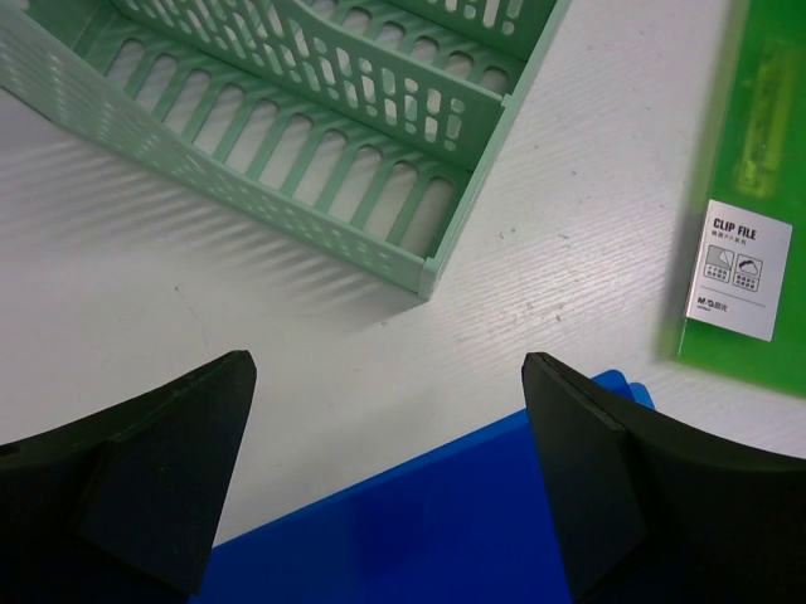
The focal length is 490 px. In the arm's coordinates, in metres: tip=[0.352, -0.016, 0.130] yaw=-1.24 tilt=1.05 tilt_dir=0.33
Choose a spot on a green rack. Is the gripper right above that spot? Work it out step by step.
Green rack: at (379, 101)
Where the gripper would land: (397, 374)
Gap right in the picture ~ -0.008 m
Gap up in the picture ~ 0.141 m
Picture right, in the arm's axes = (cos(yaw), sin(yaw)) = (cos(-1.24), sin(-1.24)) = (0.325, -0.946)
Picture up, in the arm's axes = (-sin(yaw), cos(yaw)) = (0.946, 0.325)
Move = gap right * picture right + gap up * picture up = -0.008 * (0.325, -0.946) + 0.141 * (0.946, 0.325) = (0.131, 0.053) m
New position = tip + move = (0.352, -0.016) + (0.131, 0.053) = (0.483, 0.037) m
Length of the move = sqrt(0.131**2 + 0.053**2) = 0.141 m
Lined up (within 0.02 m)? 0.141 >= 0.02, so no
